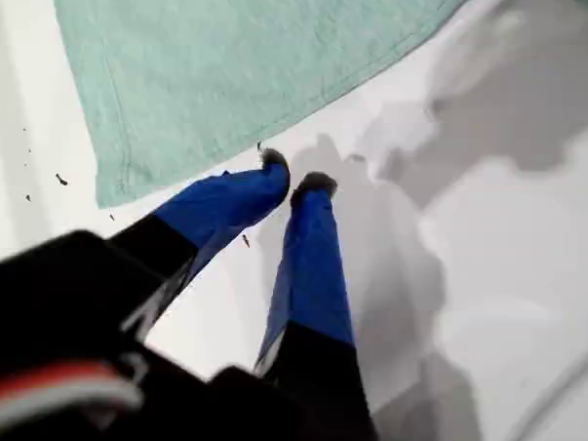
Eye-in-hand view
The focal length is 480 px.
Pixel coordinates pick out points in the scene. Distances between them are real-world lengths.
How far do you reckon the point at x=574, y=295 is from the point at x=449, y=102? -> 83 millimetres
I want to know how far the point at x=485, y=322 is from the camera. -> 188 millimetres
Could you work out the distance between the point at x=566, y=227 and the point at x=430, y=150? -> 55 millimetres
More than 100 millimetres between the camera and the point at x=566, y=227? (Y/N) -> Y
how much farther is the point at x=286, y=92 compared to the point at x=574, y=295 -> 32 millimetres
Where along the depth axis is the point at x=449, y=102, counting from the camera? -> 182 millimetres
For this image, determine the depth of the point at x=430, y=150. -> 187 millimetres
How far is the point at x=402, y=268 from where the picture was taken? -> 198 millimetres
